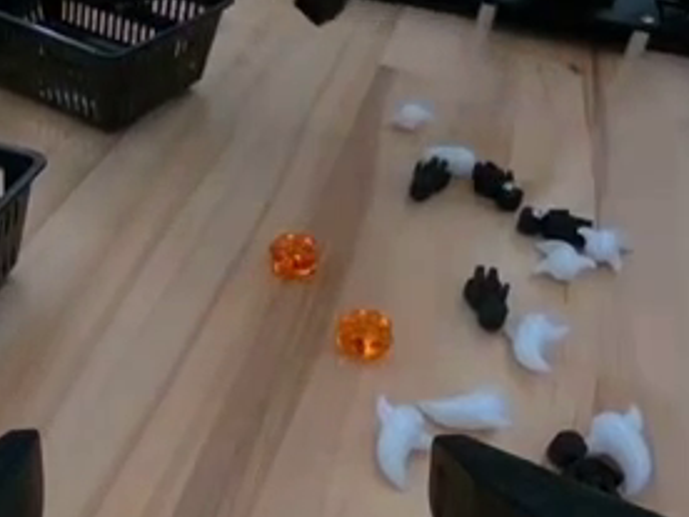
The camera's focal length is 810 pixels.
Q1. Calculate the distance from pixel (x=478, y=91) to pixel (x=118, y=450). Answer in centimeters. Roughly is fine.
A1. ~37 cm.

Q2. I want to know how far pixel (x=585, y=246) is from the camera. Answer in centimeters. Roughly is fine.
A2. ~42 cm.

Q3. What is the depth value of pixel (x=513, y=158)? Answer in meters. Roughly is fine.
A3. ~0.49 m.

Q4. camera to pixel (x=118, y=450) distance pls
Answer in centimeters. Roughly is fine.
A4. ~28 cm.

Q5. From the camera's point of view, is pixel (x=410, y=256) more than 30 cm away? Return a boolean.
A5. True

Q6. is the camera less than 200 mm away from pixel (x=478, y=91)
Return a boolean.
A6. False

